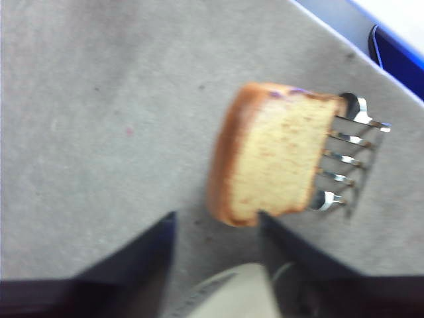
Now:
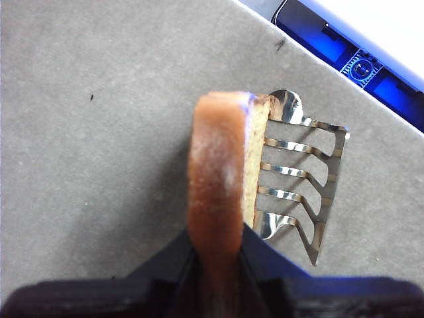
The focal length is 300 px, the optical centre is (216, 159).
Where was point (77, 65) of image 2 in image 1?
[195, 63]
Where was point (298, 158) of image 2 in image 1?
[355, 149]
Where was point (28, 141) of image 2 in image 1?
[154, 115]
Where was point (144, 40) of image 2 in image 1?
[244, 48]
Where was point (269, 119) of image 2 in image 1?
[336, 115]
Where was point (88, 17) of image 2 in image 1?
[207, 29]
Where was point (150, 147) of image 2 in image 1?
hidden
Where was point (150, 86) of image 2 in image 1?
[244, 82]
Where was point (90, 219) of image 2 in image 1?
[187, 176]
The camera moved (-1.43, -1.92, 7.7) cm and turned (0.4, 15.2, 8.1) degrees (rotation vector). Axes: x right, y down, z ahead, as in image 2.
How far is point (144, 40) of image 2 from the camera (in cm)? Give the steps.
Same point in image 1: (244, 48)
Lens distortion: small
Corrected for the turn = (244, 48) rotated by (-0.4, -15.2, -8.1) degrees = (148, 51)
Shift in y = 51 - 40 = 11 px
Pixels from centre = 51 - 159 = -108 px
Depth = (focal length × move down - pixels from centre × move ahead) / shift = (300 × (-1.92) - (-108) × 7.7) / 11 = (-576 - (-831.6)) / 11 = 255.6 / 11 = 23.2 cm
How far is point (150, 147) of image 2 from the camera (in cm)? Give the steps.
Same point in image 1: hidden, so can't triangulate
Estimated depth ≈ 25.4 cm
